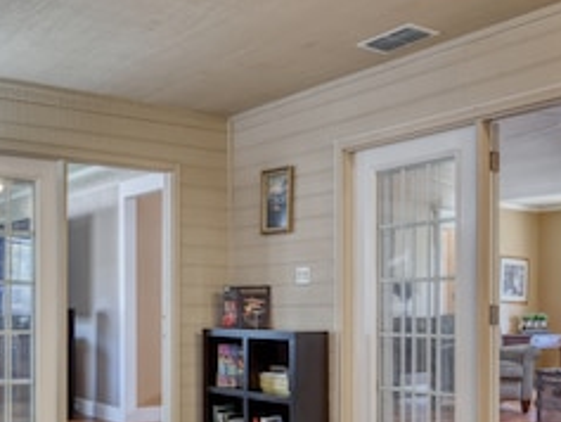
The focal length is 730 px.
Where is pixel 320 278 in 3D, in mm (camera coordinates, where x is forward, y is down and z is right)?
(5019, 458, 234)

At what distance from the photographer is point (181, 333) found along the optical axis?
5243 mm

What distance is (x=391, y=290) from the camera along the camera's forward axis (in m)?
4.83

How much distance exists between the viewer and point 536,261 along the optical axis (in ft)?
39.1

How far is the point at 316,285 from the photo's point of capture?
5.05 m

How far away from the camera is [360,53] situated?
4.57 metres

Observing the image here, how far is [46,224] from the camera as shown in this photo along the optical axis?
470cm

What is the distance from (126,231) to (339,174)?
2710mm

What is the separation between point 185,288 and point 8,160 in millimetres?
1593

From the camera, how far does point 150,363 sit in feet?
22.9

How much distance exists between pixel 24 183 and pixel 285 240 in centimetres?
185

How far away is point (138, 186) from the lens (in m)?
6.87

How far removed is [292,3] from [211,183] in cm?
207

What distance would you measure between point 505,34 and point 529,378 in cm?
545

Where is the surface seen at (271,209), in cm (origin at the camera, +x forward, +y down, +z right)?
(537, 0, -10)

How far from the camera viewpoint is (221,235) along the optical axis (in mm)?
5595

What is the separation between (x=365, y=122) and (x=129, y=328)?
3.20 metres

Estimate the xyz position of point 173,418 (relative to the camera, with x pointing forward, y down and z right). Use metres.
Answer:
(5.16, 1.51, -0.77)
